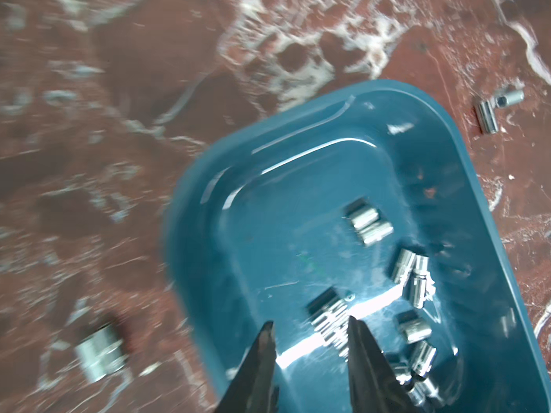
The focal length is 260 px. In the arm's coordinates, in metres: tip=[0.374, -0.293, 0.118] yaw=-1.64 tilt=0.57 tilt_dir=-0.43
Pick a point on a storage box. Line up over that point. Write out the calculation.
Storage box: pixel (198, 233)
Where the gripper would land: (283, 265)
Offset right in the picture ≈ -0.052 m
Offset up in the picture ≈ 0.026 m
Picture right, in the arm's axes = (cos(yaw), sin(yaw)) = (cos(-1.64), sin(-1.64)) = (-0.069, -0.998)
Picture up, in the arm's axes = (-sin(yaw), cos(yaw)) = (0.998, -0.069)
Move = offset right · picture right + offset up · picture up = -0.052 · (-0.069, -0.998) + 0.026 · (0.998, -0.069) = (0.030, 0.050) m
New position = tip + move = (0.374, -0.293) + (0.030, 0.050) = (0.404, -0.243) m
Length of the move = √(0.030² + 0.050²) = 0.058 m
Already lined up (within 0.02 m)? 0.058 ≥ 0.02, so no
